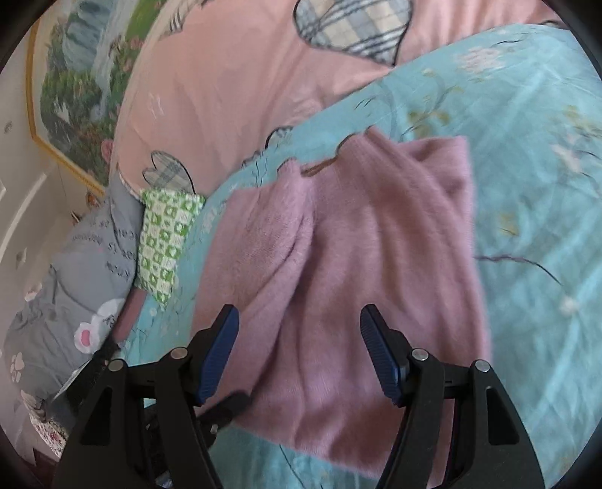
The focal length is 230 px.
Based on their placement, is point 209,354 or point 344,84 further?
point 344,84

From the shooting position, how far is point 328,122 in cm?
29.4

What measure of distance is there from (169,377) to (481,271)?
17.4cm

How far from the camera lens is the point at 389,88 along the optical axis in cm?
22.3

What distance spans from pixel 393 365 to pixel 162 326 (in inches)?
24.50

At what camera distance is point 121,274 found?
0.547m

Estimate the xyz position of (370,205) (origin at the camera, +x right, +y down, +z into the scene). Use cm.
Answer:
(5.7, -3.7, 17.9)

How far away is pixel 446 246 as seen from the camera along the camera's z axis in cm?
12.1

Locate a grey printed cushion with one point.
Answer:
[87,256]

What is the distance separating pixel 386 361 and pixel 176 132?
0.519 meters

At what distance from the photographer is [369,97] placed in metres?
0.248

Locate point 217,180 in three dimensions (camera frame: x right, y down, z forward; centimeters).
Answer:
(-19.7, -17.0, 52.1)

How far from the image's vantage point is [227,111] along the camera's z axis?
0.348 meters

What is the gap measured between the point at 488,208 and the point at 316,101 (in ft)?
1.025

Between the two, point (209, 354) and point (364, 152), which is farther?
point (364, 152)

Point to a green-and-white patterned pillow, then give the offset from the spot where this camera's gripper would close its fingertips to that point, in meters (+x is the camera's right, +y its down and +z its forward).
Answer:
(165,240), offset (-0.380, -0.066, 0.451)

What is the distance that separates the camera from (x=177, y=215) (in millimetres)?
576

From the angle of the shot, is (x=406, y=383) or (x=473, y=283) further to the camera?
(x=473, y=283)

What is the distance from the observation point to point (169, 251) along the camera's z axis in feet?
1.894
